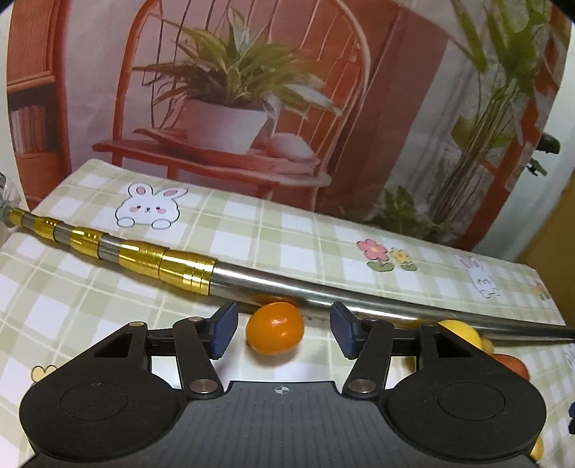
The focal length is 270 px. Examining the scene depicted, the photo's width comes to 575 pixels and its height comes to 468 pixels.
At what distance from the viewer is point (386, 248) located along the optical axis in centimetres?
31.1

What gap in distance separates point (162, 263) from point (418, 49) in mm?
474

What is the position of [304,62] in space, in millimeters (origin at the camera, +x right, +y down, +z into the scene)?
(32, -274, 341)

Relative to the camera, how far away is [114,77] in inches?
12.43

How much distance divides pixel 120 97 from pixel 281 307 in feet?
1.417

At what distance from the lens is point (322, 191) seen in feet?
1.665

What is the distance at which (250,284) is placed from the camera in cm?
19.0

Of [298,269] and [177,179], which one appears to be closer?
[298,269]

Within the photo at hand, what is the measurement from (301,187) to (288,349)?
1.223ft

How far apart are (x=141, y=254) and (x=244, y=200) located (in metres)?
0.155

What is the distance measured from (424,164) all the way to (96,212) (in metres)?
0.547

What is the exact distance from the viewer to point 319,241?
28.7 centimetres

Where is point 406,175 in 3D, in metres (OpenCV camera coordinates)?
(0.246, -0.135, 0.486)

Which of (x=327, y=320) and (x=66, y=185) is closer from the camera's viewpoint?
(x=327, y=320)

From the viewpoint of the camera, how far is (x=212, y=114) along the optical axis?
1.285ft

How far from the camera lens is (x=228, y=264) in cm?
19.6

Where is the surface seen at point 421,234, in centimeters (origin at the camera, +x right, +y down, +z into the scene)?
(32.6, -2.0, 57.7)

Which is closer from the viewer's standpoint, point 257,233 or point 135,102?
point 257,233

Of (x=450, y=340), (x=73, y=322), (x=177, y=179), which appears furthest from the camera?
(x=177, y=179)

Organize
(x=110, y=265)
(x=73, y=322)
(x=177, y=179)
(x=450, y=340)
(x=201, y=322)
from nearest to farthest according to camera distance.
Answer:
1. (x=450, y=340)
2. (x=201, y=322)
3. (x=73, y=322)
4. (x=110, y=265)
5. (x=177, y=179)

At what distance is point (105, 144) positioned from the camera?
39.8cm

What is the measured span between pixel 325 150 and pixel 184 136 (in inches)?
9.70

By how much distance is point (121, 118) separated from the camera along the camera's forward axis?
1.219 ft
